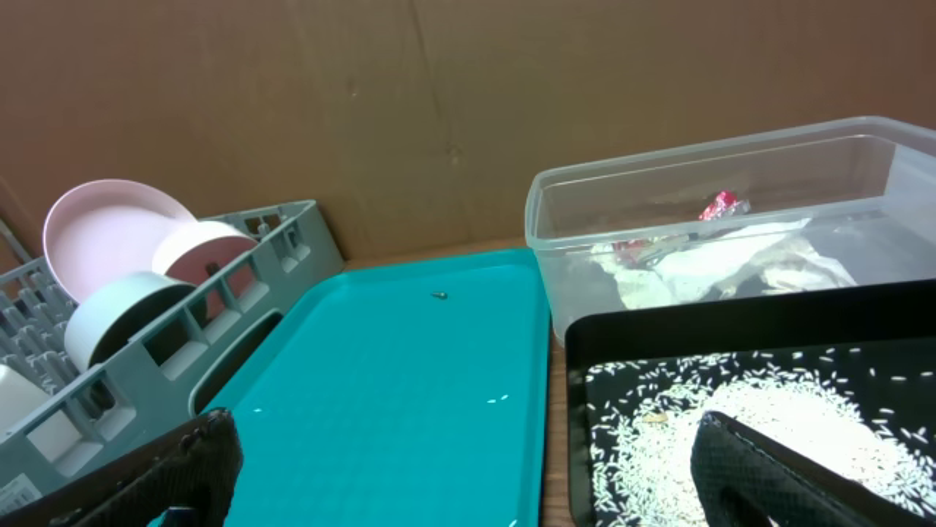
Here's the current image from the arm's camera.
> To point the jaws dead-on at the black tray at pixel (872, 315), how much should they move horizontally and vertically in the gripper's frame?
27.8 centimetres right, 9.6 centimetres down
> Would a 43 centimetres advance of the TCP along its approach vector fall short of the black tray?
no
